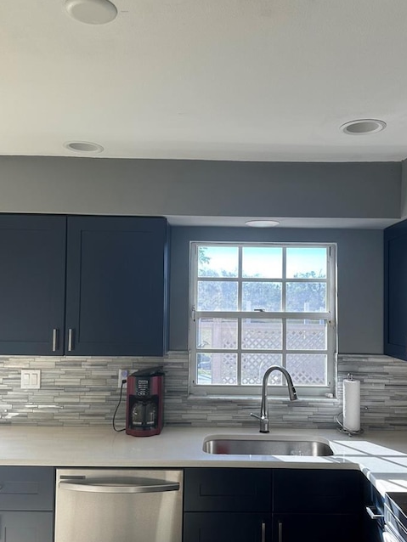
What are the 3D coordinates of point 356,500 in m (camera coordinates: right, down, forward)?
(0.74, 1.11, 2.23)

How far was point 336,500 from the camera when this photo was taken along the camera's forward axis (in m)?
2.23

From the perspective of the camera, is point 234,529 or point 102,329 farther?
point 102,329

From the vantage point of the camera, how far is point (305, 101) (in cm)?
185

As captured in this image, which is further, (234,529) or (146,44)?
(234,529)

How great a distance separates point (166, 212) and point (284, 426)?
1.47m

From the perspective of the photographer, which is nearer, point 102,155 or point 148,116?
point 148,116

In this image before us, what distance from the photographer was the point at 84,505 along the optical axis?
90.2 inches

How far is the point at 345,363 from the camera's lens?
293 cm

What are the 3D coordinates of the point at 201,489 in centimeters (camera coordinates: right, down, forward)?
(-1, 105, 227)

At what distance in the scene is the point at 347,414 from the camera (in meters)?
2.76

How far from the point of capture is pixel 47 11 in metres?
1.34

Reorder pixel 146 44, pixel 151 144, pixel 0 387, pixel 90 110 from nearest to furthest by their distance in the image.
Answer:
pixel 146 44 < pixel 90 110 < pixel 151 144 < pixel 0 387

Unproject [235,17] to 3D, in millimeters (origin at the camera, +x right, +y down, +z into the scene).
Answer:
(89, -685, 1330)

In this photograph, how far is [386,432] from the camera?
2792mm

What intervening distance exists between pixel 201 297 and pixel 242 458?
111cm

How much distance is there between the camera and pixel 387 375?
2.89 m

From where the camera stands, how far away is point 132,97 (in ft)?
6.14

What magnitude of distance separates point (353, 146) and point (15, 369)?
2.32m

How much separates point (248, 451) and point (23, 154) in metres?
2.08

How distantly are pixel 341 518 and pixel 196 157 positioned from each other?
1.97 meters

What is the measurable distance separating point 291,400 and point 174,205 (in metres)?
1.30

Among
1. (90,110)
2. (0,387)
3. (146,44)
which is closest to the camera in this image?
(146,44)
